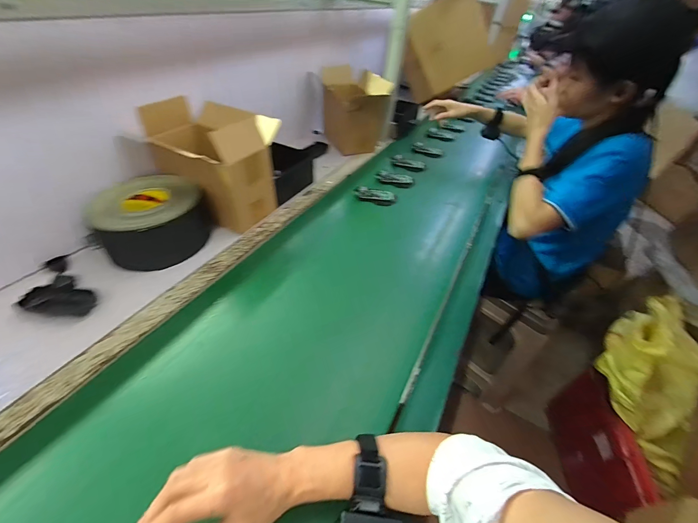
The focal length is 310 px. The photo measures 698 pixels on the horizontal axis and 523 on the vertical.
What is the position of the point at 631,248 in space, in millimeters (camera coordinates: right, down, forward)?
(1562, -69, 1694)

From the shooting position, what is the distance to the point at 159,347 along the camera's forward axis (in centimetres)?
47.9

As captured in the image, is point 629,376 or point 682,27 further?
point 629,376

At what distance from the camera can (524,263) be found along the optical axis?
990mm

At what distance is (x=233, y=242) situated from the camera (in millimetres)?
667

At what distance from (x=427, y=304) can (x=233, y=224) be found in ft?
1.594

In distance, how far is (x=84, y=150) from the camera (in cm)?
65.1

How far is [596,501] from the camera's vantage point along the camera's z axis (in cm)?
108.3

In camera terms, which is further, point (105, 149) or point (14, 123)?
point (105, 149)

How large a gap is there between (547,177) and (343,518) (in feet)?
3.197

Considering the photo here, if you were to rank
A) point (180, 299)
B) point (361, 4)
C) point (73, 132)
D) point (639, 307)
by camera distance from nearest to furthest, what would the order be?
point (180, 299) < point (73, 132) < point (361, 4) < point (639, 307)

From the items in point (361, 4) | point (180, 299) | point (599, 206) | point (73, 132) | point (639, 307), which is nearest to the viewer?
point (180, 299)

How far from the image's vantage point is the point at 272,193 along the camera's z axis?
731 mm

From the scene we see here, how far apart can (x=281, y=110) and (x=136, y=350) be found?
89.5 cm

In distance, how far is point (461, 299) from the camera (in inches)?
24.71

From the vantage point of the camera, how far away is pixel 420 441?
363mm

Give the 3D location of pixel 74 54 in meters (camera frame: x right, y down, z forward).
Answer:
(-0.520, -0.392, 0.581)

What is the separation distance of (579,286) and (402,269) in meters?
0.834

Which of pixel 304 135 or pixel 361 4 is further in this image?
pixel 304 135

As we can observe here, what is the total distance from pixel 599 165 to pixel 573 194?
148 mm

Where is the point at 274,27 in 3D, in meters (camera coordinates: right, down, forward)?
(-0.216, -0.678, 0.887)

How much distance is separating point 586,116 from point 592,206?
25.0 cm

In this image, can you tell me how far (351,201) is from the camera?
2.715ft
